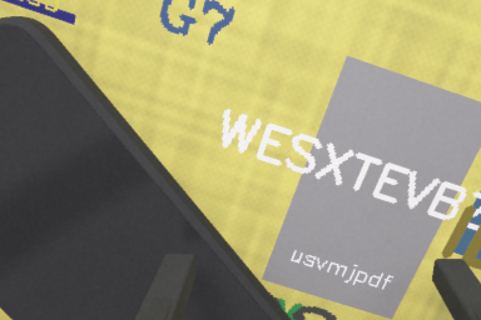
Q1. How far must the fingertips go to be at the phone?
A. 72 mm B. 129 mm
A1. A. 72 mm

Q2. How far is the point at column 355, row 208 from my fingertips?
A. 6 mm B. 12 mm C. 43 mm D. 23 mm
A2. D. 23 mm

